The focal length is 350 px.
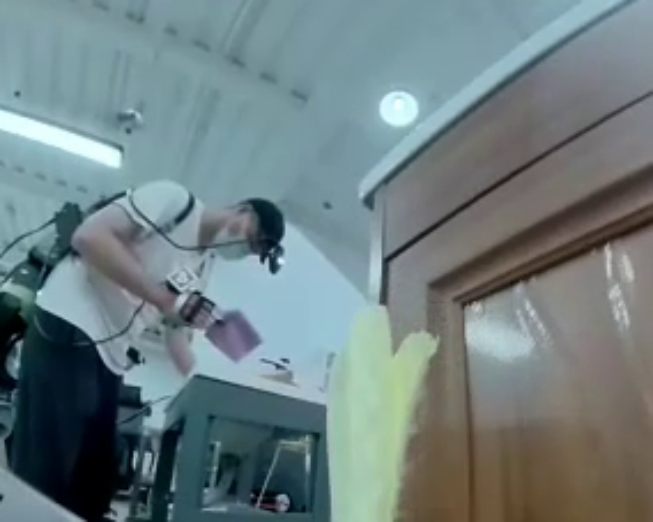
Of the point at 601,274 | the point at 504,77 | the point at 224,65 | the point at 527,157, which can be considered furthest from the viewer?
the point at 224,65

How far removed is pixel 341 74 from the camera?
84.38 inches

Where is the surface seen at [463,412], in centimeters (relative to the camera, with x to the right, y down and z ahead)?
(5.5, 5.9, 12.2)

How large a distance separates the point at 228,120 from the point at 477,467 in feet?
9.64

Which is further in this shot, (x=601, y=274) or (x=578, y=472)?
(x=601, y=274)

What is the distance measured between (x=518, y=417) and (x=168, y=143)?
10.746ft

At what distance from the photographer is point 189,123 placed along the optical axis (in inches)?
107.07

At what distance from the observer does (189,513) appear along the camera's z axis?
0.59m

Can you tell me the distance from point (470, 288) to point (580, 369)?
0.212ft

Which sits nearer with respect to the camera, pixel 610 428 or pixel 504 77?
pixel 610 428

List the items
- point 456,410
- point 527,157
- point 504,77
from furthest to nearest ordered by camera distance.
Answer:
point 504,77 > point 527,157 > point 456,410

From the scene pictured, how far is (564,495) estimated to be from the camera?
0.243 feet

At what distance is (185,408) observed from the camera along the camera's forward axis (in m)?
0.75

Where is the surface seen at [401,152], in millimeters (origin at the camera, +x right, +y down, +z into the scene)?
(50, -77, 246)

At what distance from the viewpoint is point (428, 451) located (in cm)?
12.6

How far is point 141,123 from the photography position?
7.617 feet

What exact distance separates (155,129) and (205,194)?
0.76m

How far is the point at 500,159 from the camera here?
163 millimetres

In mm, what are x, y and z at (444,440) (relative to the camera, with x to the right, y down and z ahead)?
(48, 72, 122)

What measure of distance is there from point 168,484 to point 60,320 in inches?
29.64

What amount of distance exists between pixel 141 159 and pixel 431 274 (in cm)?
344.3

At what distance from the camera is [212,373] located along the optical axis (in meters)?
0.76

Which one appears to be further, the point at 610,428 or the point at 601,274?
the point at 601,274
